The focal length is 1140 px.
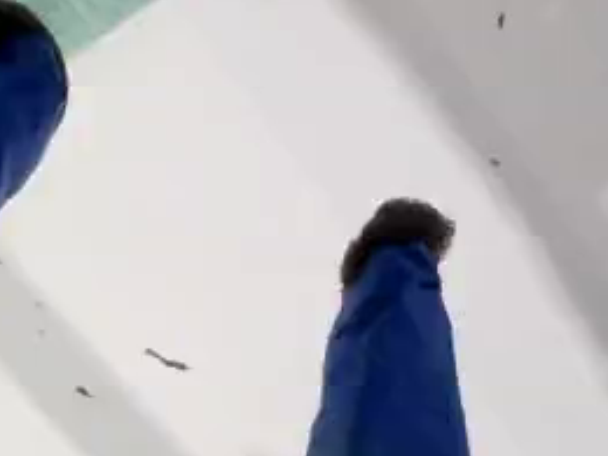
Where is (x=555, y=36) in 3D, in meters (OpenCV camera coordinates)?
(0.038, -0.029, 0.177)

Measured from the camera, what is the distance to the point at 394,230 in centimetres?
20.8

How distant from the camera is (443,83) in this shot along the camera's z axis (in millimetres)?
189

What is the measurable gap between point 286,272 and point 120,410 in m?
0.072

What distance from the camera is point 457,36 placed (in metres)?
0.183

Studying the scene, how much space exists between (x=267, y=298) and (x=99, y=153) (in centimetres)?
4.4

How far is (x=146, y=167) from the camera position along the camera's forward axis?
0.225m

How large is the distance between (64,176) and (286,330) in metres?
0.055

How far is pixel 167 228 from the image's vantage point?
0.764ft

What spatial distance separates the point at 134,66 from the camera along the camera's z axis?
0.692 feet

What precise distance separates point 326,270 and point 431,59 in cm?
5.2

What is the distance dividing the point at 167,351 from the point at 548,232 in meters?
0.097

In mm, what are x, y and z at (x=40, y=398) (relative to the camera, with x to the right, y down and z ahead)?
(-65, 42, 283)

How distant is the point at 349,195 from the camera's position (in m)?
0.209

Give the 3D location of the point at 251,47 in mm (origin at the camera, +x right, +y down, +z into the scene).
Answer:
(-9, -30, 198)

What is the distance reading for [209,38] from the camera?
200 millimetres

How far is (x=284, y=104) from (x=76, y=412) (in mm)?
116

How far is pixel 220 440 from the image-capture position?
266 mm
